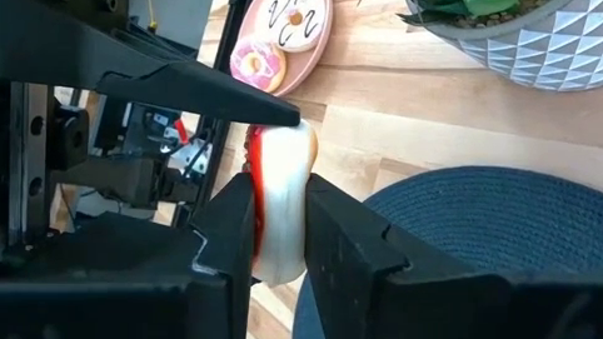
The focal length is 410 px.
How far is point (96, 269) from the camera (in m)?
0.118
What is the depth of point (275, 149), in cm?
10.3
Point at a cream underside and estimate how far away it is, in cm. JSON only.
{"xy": [288, 184], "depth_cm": 9.9}
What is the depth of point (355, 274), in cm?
6.8
